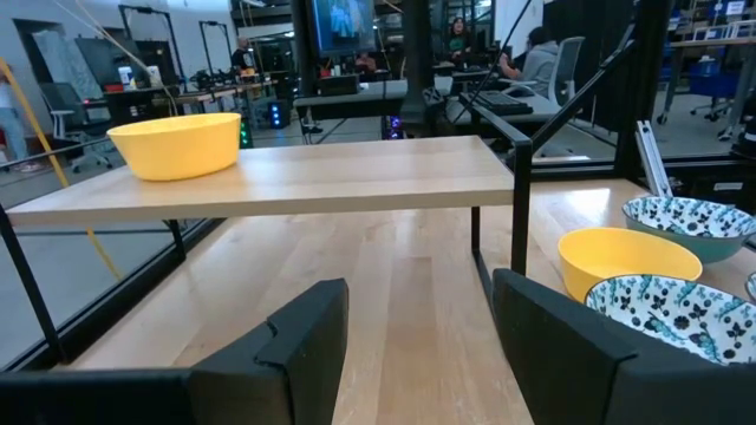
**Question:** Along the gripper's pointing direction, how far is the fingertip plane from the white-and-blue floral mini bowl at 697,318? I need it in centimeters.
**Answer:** About 16.2 centimetres.

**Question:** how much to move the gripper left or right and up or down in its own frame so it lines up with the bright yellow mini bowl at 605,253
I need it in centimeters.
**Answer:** 24.0 centimetres to the right, 12.8 centimetres down.

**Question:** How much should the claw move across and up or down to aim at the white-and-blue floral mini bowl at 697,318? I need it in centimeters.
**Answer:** 24.3 centimetres to the right, 12.4 centimetres down.

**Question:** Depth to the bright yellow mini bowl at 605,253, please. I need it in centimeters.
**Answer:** About 42.6 centimetres.

